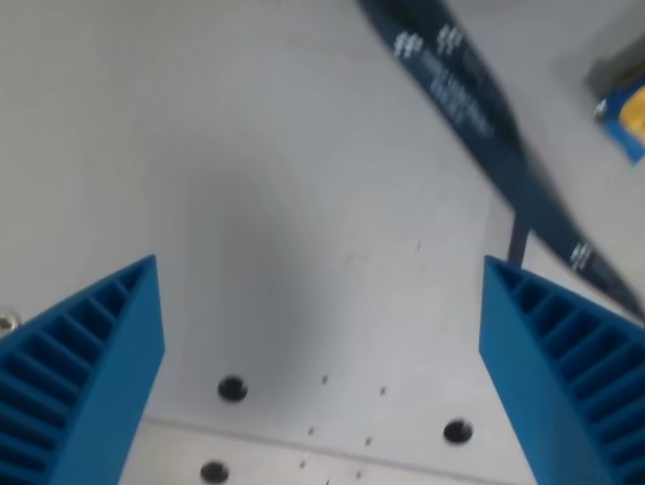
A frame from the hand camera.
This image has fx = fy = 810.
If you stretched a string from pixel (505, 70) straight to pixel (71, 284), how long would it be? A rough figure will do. 265 mm
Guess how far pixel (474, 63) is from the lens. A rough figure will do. 412 mm
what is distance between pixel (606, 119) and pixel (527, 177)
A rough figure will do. 47 mm
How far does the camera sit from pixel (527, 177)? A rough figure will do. 422 mm
